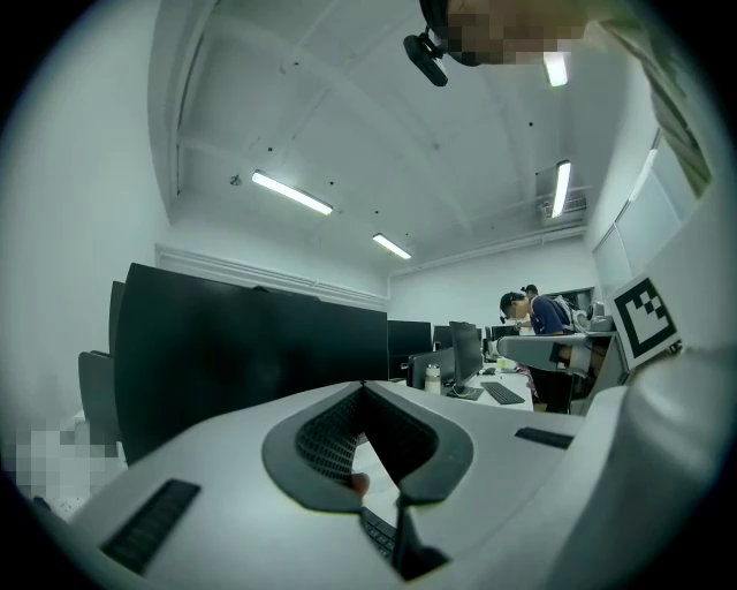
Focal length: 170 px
- Distance of point <346, 339> from the lens? No need to be exact.
- Maybe 0.4 meters.
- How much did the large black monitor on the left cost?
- I can't tell the monitor's price from the photo.
- Is the dark monitor at <253, 357> set back farther from the camera than point <466, 300>? Yes or no?
- no
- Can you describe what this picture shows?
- It's a wide, fisheye view over a pale gripper in a white-walled office with rows of dark monitors, keyboards on desks, bright ceiling lights, and a few people wearing head-mounted gear.
